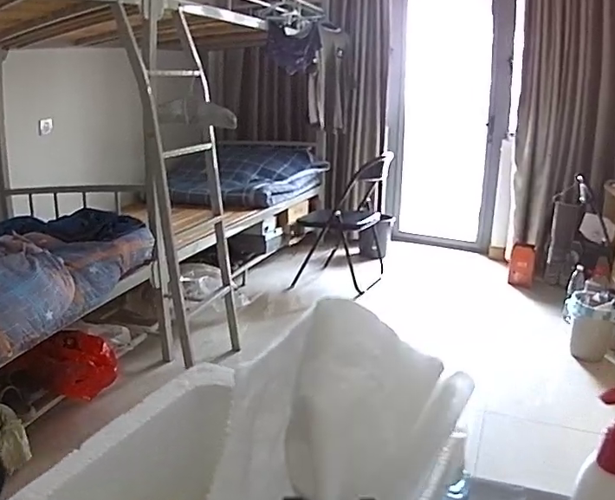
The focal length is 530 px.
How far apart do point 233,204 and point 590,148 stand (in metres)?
2.309

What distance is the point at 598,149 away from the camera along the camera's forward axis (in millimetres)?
3111

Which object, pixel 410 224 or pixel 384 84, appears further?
pixel 410 224

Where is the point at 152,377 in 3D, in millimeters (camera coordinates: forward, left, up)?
(2002, 620, -485)

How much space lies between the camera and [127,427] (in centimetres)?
26.3

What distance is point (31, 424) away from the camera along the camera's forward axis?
165.8 centimetres

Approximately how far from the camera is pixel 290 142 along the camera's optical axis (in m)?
3.840

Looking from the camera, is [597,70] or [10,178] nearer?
[10,178]

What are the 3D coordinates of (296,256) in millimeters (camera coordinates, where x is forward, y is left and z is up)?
(3498, 70, -39)

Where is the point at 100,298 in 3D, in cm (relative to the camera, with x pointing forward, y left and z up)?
(166.5, 68.2, -13.6)

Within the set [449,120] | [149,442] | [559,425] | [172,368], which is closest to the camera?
[149,442]

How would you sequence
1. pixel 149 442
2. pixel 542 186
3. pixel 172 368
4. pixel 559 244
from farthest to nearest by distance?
pixel 542 186, pixel 559 244, pixel 172 368, pixel 149 442

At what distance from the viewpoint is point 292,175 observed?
3.339m

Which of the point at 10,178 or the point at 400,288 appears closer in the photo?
the point at 10,178

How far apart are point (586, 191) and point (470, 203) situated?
39.99 inches

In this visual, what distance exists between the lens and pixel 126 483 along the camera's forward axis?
25.7 centimetres

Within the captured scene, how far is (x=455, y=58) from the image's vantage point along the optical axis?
349.9 cm

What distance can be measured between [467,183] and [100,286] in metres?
2.775

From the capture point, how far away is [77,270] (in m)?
1.589

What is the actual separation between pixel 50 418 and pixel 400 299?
189.7 centimetres

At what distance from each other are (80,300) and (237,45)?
88.65 inches

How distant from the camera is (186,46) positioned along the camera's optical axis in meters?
1.982

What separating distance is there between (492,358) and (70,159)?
2401 mm
